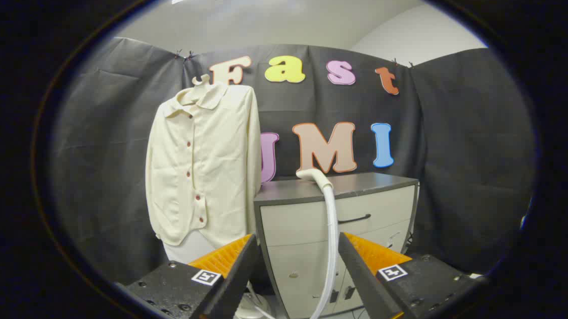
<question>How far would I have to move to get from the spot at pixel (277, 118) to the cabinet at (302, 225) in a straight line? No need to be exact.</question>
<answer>64 centimetres</answer>
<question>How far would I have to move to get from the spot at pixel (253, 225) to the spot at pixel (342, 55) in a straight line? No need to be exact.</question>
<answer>124 centimetres</answer>
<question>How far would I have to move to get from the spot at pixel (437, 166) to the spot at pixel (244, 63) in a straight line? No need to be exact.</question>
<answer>152 centimetres</answer>
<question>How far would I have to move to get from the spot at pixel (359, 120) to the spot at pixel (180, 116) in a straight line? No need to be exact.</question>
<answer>90 centimetres</answer>
